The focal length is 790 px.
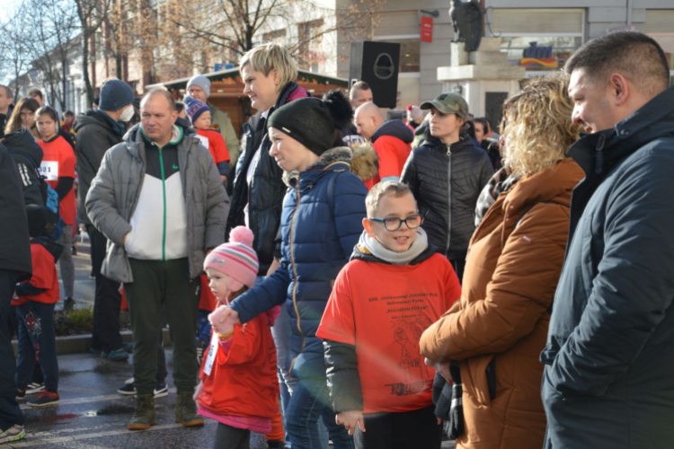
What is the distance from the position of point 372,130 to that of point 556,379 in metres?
6.00

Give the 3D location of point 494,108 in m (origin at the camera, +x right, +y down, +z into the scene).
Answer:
(2.93, -2.16, 14.73)

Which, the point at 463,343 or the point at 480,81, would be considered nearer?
the point at 463,343

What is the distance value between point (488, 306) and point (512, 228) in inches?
11.3

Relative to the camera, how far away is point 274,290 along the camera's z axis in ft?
13.1

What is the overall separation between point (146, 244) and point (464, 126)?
9.61ft

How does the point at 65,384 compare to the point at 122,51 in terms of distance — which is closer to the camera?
the point at 65,384

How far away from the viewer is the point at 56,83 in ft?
105

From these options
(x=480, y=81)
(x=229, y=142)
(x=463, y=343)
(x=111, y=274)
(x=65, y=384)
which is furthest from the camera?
(x=480, y=81)

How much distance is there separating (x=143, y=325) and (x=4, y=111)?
325 cm

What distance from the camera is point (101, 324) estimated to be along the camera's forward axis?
756cm

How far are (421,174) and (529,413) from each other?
3876 millimetres

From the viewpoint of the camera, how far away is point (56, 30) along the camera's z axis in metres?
25.5

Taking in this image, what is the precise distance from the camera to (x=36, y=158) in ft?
19.9

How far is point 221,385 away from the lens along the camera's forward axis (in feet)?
13.8

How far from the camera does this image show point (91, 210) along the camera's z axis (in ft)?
18.6

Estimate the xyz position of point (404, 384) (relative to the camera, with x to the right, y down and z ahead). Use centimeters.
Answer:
(29, 68, 337)

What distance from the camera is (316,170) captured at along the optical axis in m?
3.93

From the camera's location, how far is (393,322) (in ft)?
11.1

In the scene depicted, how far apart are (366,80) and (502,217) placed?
7482mm

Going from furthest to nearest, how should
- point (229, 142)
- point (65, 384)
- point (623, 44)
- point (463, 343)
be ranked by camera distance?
1. point (229, 142)
2. point (65, 384)
3. point (463, 343)
4. point (623, 44)

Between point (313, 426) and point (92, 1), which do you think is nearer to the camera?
point (313, 426)

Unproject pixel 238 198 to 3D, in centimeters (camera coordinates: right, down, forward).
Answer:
(-62, -17, 500)
